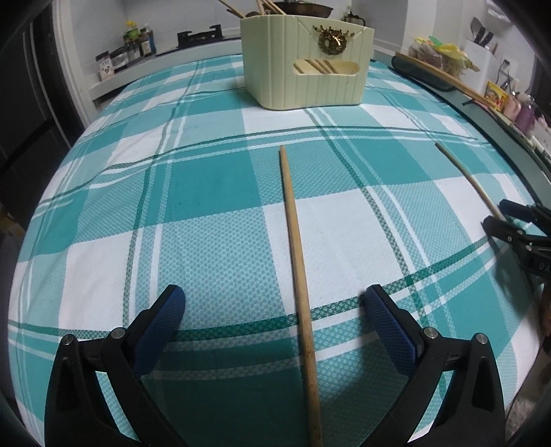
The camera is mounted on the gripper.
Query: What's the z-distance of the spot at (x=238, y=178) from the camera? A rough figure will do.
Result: 6 inches
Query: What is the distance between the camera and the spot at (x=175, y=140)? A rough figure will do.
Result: 8 inches
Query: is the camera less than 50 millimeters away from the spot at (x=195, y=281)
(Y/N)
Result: N
